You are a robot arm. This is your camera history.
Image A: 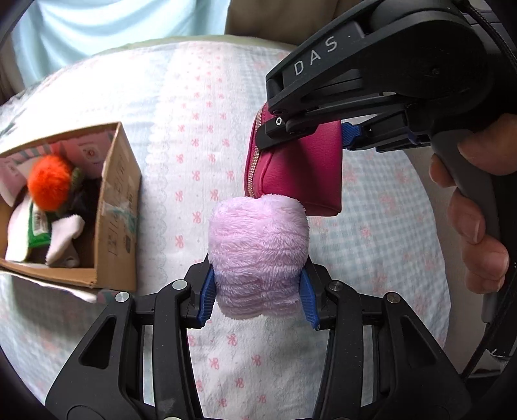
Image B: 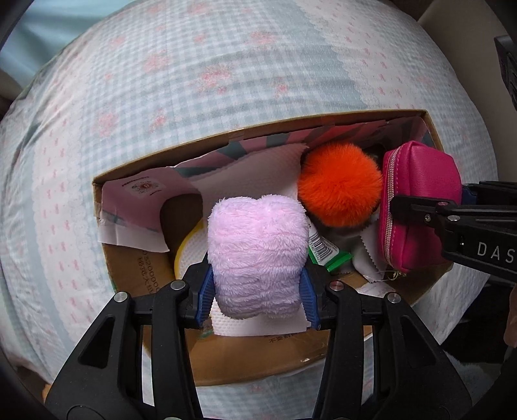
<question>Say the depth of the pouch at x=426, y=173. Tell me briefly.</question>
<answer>The pouch at x=426, y=173 sits about 0.105 m away.</answer>
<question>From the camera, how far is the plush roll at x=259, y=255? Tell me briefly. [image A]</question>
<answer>Looks like 0.085 m.</answer>
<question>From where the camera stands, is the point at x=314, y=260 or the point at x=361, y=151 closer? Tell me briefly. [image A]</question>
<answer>The point at x=314, y=260 is nearer.</answer>
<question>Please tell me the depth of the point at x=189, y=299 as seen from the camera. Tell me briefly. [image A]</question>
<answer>0.072 m or so.</answer>
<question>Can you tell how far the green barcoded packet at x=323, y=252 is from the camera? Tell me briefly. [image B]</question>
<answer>Depth: 0.167 m.</answer>
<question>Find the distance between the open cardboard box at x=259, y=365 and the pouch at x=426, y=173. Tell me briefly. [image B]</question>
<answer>Best guess: 0.188 m.</answer>
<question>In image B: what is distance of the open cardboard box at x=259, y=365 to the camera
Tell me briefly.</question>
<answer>I'd say 0.111 m.</answer>
